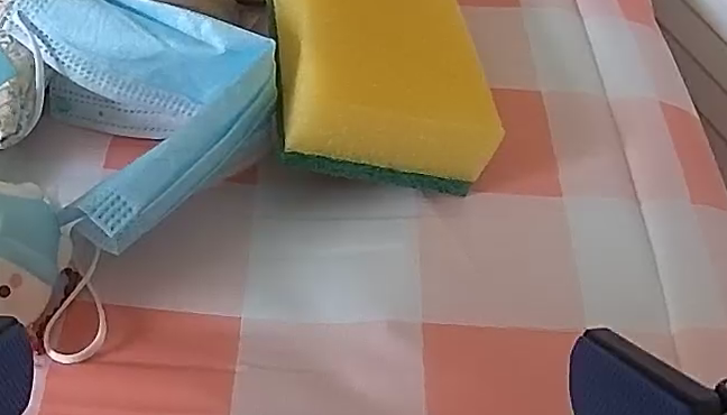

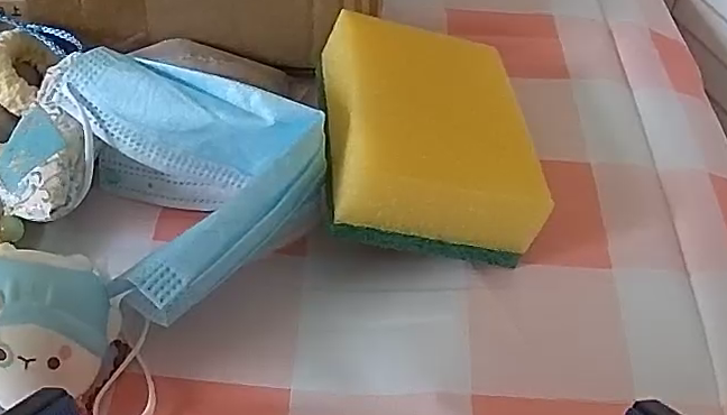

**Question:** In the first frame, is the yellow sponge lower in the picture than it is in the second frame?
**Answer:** No.

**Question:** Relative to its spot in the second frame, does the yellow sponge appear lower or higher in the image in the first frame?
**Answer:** Higher.

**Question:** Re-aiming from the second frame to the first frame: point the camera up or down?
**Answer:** Down.

